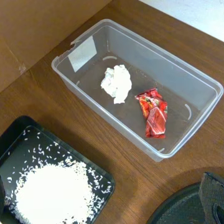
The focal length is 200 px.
width of the crumpled white tissue seen at <116, 82> (centimeters)	7.2
real distance the shallow black bin seen at <6, 152> to the crumpled white tissue seen at <116, 82> (centimeters)	30.2
depth at the shallow black bin seen at <6, 152> (centimeters)	45.9
